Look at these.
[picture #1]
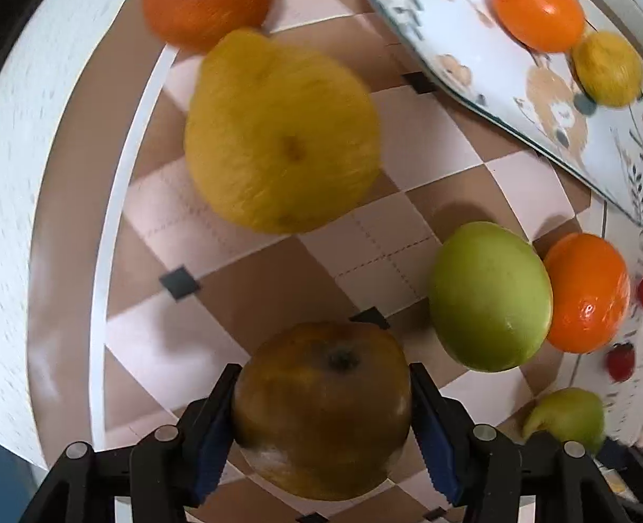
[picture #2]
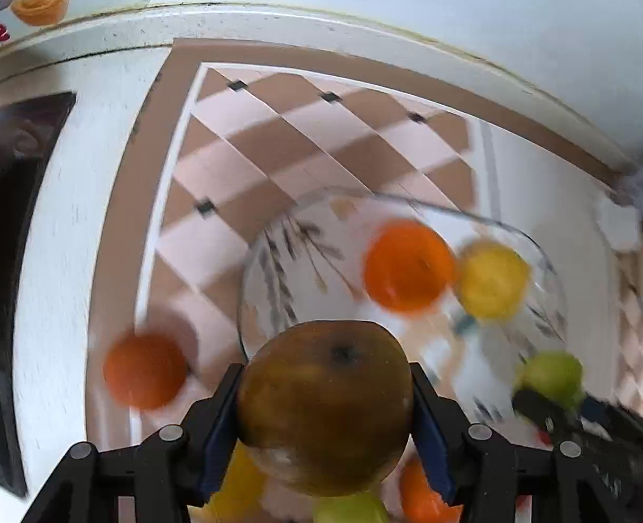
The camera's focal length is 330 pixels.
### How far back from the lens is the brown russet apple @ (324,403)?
About 0.075 m from the camera.

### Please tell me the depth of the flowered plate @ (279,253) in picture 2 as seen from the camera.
Roughly 0.210 m.

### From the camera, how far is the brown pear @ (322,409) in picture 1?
Approximately 0.074 m.

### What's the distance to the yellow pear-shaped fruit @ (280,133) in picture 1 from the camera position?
Looks like 0.071 m.

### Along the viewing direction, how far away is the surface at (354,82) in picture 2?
It's about 0.270 m away.

